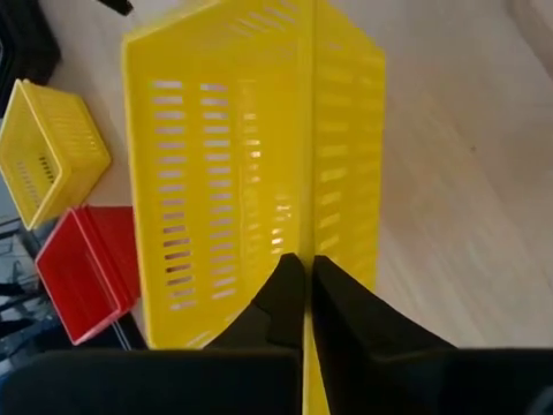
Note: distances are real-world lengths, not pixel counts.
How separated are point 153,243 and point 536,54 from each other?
0.675ft

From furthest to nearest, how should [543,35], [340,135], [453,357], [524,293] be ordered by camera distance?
[524,293] → [543,35] → [340,135] → [453,357]

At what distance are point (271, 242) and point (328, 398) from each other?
4.95 inches

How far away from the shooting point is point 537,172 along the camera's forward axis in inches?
7.32

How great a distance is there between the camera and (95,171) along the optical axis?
0.41m

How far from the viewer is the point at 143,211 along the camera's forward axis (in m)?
0.18

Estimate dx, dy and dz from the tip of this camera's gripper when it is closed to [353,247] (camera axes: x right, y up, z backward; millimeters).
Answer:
(19, 5, -33)

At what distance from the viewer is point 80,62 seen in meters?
0.42

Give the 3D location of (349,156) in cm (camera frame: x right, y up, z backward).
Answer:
(2.6, 1.8, -13.2)

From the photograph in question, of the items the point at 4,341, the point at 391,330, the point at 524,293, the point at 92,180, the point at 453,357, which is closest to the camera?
the point at 453,357

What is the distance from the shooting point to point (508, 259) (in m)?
0.20

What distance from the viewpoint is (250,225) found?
0.693ft

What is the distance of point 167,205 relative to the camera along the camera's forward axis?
190mm

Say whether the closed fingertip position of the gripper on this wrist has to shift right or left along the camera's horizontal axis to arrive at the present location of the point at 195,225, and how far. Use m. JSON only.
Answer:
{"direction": "left", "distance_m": 0.053}

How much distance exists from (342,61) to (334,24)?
0.01 m

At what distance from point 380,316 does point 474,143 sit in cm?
16.8

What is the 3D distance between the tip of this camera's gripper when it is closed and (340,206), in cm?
2.9

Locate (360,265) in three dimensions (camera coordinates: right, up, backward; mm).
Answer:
(34, -24, -151)

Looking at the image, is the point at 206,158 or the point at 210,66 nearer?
the point at 210,66

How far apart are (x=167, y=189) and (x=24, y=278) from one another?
10.860ft

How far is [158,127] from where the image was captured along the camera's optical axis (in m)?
0.18

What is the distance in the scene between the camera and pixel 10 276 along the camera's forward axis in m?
2.93

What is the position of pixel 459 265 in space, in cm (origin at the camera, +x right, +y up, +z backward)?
(10.8, -3.5, -22.0)

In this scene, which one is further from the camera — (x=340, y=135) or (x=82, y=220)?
(x=82, y=220)

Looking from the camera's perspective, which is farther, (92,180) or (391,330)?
(92,180)

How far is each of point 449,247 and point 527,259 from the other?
0.04 m

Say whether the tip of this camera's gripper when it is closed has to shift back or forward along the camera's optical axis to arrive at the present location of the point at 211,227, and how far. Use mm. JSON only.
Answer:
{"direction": "forward", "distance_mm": 95}
